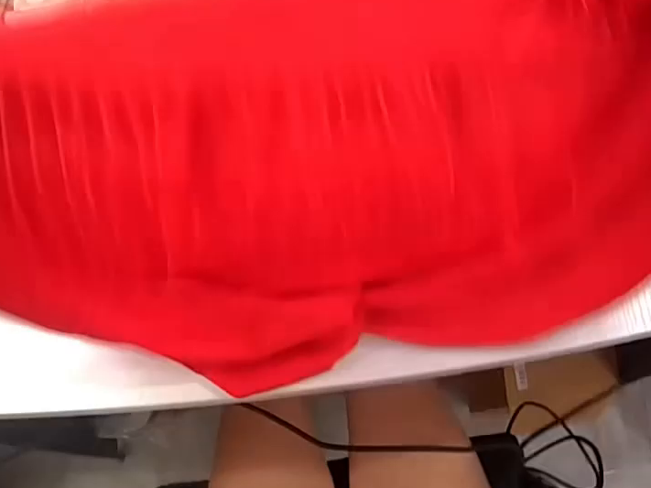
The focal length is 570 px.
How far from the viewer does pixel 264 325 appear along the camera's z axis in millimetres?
363

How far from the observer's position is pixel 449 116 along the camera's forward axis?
0.907 feet

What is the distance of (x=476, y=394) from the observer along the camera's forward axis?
0.920 meters

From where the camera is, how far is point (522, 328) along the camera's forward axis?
1.253 feet

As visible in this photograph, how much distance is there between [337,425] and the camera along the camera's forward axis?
24.84 inches

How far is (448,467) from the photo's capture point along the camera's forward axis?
1.791 feet
